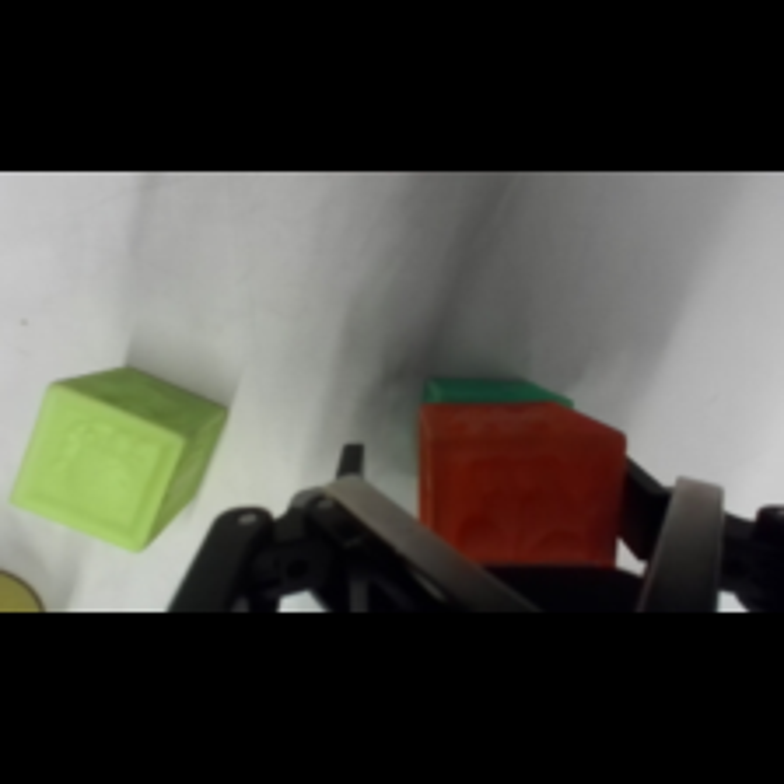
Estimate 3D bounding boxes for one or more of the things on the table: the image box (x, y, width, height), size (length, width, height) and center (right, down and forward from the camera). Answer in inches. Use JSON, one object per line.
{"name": "light green block", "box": [10, 368, 218, 185], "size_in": [2.3, 2.3, 1.9], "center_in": [-4.5, 1.0, 7.6]}

